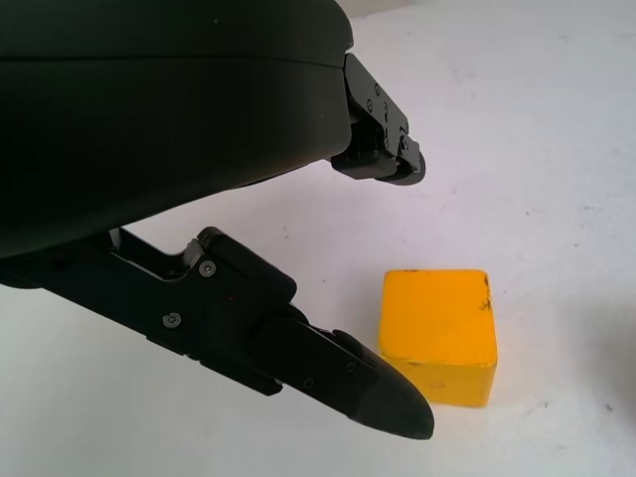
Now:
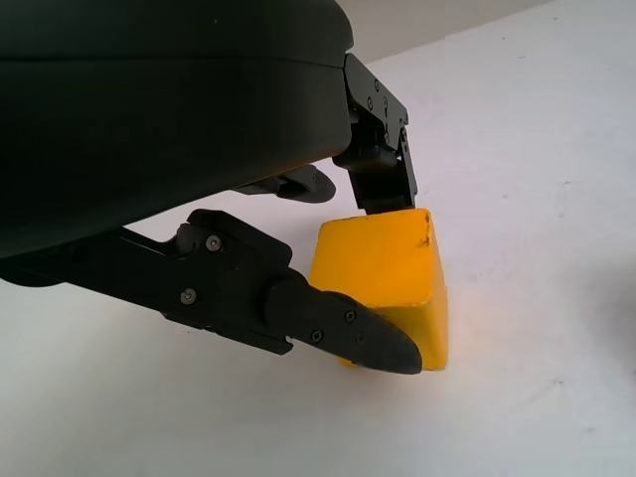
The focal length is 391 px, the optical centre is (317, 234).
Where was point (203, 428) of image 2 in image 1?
[250, 405]
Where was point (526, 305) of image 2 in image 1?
[526, 343]
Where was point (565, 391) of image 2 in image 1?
[543, 423]
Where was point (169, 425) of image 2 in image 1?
[221, 397]
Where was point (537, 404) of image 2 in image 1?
[519, 430]
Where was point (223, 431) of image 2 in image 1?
[267, 410]
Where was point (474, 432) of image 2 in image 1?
[467, 444]
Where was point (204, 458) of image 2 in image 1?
[252, 429]
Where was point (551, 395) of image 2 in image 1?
[531, 424]
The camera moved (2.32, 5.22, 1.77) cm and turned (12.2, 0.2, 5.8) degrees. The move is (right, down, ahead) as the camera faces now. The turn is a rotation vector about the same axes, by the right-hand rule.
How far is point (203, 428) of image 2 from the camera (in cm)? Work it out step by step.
Match in image 1: (250, 405)
Lens distortion: small
Without the rotation = (250, 405) rotated by (-12.2, -0.2, -5.8) degrees = (264, 523)
Shift in y = 523 - 428 = 95 px
Pixels from centre = 523 - 234 = 289 px
Depth = (focal length · move down - pixels from centre · move ahead) / shift = (391 · 5.22 - 289 · 1.77) / 95 = (2041.02 - 511.53) / 95 = 1529.49 / 95 = 16.1 cm
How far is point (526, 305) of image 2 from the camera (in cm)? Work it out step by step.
Match in image 1: (526, 343)
Lens distortion: small
Without the rotation = (526, 343) rotated by (-12.2, -0.2, -5.8) degrees = (556, 415)
Shift in y = 415 - 305 = 110 px
Pixels from centre = 415 - 234 = 181 px
Depth = (focal length · move down - pixels from centre · move ahead) / shift = (391 · 5.22 - 181 · 1.77) / 110 = (2041.02 - 320.37) / 110 = 1720.65 / 110 = 15.6 cm
